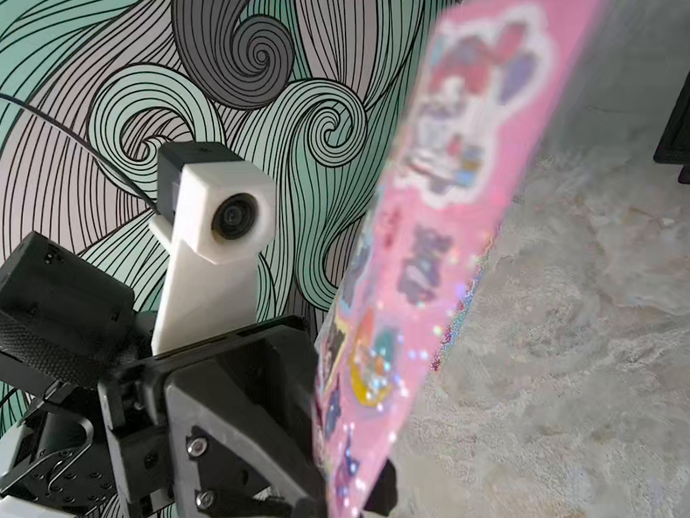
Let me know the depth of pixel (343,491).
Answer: 73 mm.
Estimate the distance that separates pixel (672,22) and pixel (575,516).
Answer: Around 360 mm, point to point.
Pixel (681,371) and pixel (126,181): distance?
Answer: Roughly 621 mm in a straight line.
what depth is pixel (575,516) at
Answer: Estimated at 320 mm.
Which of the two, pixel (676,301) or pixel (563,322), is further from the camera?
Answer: Pixel (563,322) is deeper.
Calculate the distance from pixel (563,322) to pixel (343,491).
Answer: Around 342 mm.
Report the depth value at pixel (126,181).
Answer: The depth is 572 mm.
